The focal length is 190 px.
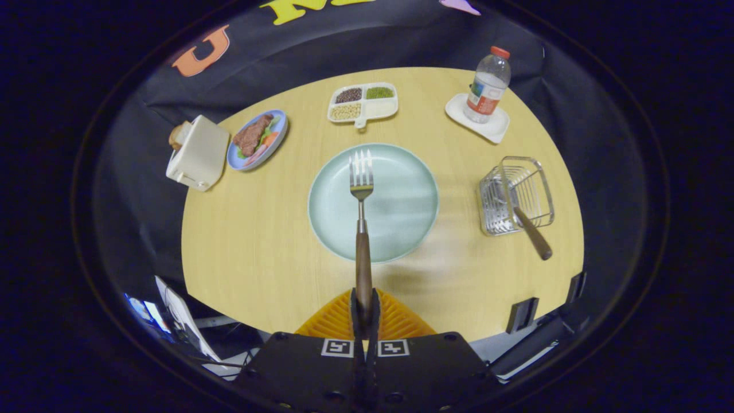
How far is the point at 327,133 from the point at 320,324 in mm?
374

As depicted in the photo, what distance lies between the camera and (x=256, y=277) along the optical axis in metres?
0.280

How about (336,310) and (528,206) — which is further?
(528,206)

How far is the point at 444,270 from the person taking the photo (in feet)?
0.797

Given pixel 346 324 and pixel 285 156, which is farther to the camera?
pixel 285 156

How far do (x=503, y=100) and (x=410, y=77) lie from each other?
27.9 centimetres

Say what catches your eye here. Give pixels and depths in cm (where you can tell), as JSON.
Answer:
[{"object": "pale green plate", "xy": [401, 206], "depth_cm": 27.5}, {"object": "wire cutlery holder", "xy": [516, 195]}, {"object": "brown-handled utensil", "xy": [532, 232]}, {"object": "plastic bottle", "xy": [487, 86]}, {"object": "white divided dish", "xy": [363, 104], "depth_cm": 33.9}, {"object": "white square coaster", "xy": [479, 121], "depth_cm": 29.3}]

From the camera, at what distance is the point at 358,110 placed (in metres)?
0.335

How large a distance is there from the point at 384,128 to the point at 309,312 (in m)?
0.411

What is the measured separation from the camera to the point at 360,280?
131mm

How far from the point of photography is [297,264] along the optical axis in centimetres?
27.8

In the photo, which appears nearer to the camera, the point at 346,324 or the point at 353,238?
the point at 346,324

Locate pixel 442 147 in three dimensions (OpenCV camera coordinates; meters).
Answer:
(0.128, -0.130, 0.300)

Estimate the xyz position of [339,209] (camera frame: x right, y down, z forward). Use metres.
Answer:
(-0.052, -0.001, 0.286)

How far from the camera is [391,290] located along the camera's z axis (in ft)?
0.810

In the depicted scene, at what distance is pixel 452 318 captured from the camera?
8.53 inches

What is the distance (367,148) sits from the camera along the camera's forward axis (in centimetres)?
29.1

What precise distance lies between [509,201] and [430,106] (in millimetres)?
305
